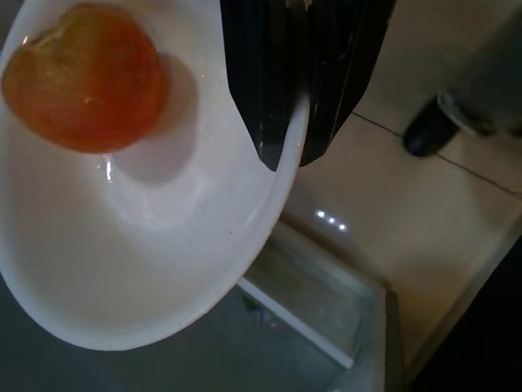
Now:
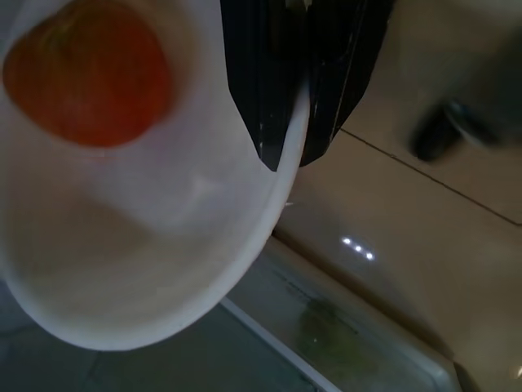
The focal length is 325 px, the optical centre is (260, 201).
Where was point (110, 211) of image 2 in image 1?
out of view
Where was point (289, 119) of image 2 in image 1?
on the gripper
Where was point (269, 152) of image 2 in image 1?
on the gripper
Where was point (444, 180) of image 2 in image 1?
[378, 117]
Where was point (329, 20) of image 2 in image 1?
on the gripper
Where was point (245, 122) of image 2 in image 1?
on the gripper
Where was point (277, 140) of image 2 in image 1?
on the gripper
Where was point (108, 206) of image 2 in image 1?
out of view
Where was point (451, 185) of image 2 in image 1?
[385, 121]
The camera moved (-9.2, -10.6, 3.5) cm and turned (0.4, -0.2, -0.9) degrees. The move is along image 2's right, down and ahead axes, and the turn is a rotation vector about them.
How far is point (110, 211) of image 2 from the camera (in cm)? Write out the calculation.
Match in image 1: out of view, so can't triangulate
Depth: about 14.8 cm
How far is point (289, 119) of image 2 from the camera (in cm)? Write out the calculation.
Match in image 1: it moves with the camera, so can't triangulate
Depth: about 7.5 cm
